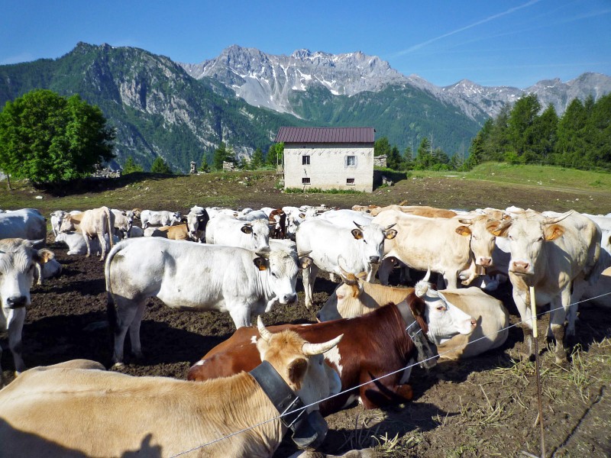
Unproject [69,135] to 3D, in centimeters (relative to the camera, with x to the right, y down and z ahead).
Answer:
(-2519, -1000, 4303)

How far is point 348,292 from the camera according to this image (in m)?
6.78

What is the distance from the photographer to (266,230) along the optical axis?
10211 mm

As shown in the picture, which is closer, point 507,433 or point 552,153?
point 507,433

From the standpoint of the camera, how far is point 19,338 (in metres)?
6.07

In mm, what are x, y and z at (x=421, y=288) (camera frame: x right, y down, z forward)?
(1601, 824, 5531)

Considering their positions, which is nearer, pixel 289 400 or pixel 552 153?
pixel 289 400

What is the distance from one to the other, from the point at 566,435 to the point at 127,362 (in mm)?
6191

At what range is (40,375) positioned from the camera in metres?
3.28

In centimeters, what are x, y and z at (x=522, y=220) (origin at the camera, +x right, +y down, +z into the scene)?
(317, -12, 588)

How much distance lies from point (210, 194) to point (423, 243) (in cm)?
2751

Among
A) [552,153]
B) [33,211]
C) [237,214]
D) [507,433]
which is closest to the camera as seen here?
[507,433]

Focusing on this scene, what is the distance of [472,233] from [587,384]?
3.44 metres

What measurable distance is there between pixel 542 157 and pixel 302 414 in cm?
6776

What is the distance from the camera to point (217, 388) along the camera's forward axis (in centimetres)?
314

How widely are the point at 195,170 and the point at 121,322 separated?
56.7 meters

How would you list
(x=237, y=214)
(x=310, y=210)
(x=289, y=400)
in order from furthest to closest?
(x=310, y=210) → (x=237, y=214) → (x=289, y=400)

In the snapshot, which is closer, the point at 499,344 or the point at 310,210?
the point at 499,344

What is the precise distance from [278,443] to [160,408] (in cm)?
94

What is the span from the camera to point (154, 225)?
21.0 metres

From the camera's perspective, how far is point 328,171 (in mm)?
40312

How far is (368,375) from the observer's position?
5.15m

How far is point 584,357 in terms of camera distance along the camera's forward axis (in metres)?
6.42
